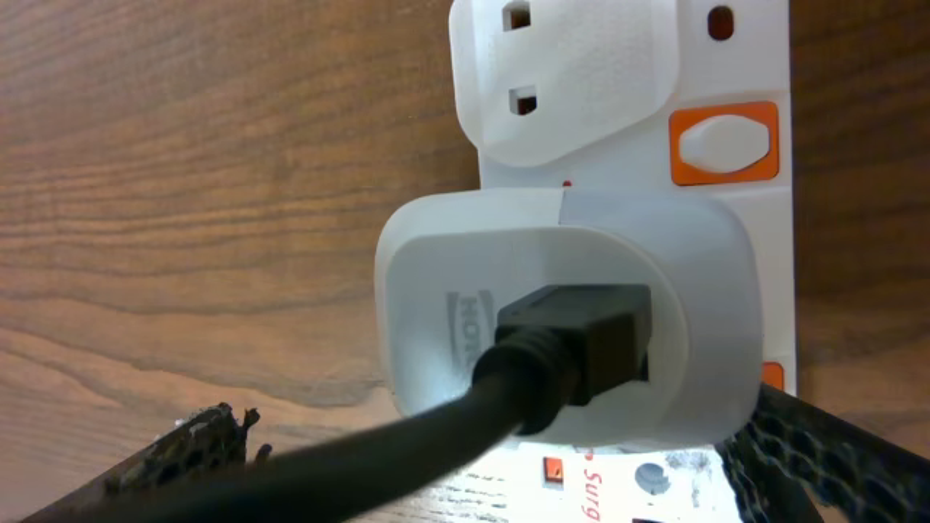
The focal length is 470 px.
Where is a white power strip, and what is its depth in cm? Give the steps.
Pixel: (625, 95)
Edge pixels: (388, 224), (791, 224)
Size in pixels = 791 - 388 = 403 px
Physical size ≈ 8.1 cm
Depth = focal length * physical size / size in pixels = 470 * 8.1 / 403 = 9.4 cm
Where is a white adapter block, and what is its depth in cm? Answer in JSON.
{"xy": [480, 246], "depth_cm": 8.0}
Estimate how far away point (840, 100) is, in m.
0.105
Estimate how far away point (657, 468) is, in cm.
10.5
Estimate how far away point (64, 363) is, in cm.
23.5
